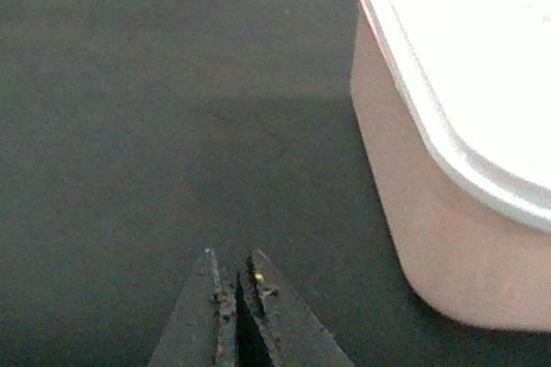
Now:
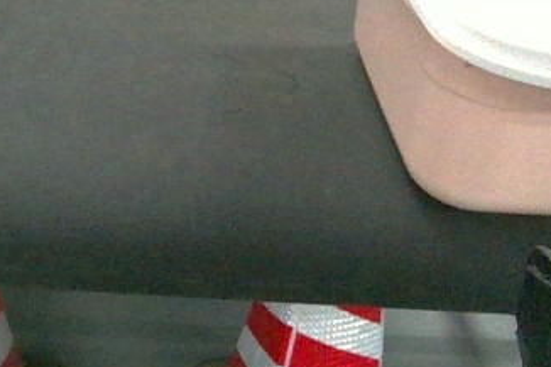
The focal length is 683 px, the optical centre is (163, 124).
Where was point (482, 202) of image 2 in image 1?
[487, 318]
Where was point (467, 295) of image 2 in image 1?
out of view
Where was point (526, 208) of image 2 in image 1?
[537, 325]
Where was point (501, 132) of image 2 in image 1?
[509, 252]
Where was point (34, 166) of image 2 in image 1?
out of view
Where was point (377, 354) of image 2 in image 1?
out of view
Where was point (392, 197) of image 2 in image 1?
[386, 301]
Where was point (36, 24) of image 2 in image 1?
[5, 70]
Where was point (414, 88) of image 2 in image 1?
[411, 187]
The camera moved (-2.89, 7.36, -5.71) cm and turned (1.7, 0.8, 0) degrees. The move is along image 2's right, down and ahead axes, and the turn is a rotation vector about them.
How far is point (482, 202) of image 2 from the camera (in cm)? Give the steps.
Same point in image 1: (487, 318)
Lens distortion: small
Without the rotation = (487, 318) rotated by (-1.7, -0.8, 0) degrees = (478, 339)
Shift in y = 339 − 202 = 137 px
Pixels from centre = 339 − 124 = 215 px
Depth = (focal length × move down − pixels from centre × move ahead) ÷ shift = (683 × 7.36 − 215 × (-5.71)) ÷ 137 = (5026.88 − (-1227.65)) ÷ 137 = 6254.53 ÷ 137 = 45.7 cm
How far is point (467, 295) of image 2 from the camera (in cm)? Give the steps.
Same point in image 1: out of view, so can't triangulate
Depth by eye ≈ 46.4 cm
